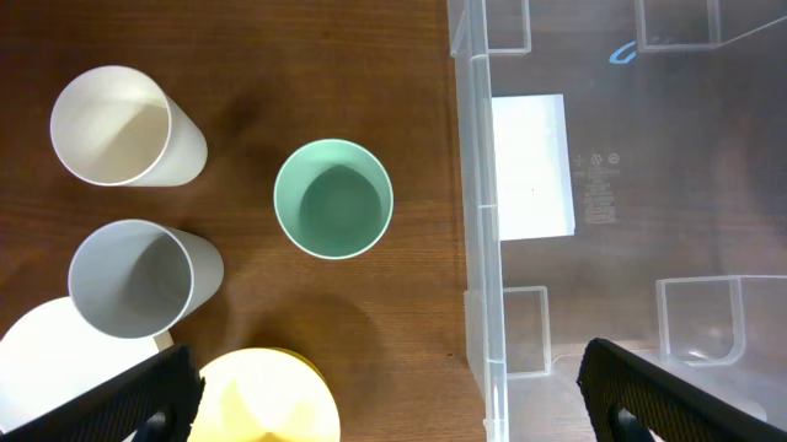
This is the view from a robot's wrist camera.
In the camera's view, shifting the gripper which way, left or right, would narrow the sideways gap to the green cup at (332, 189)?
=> Left
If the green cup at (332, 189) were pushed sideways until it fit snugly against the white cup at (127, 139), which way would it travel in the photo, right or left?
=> Left
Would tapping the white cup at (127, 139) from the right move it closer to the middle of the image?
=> No
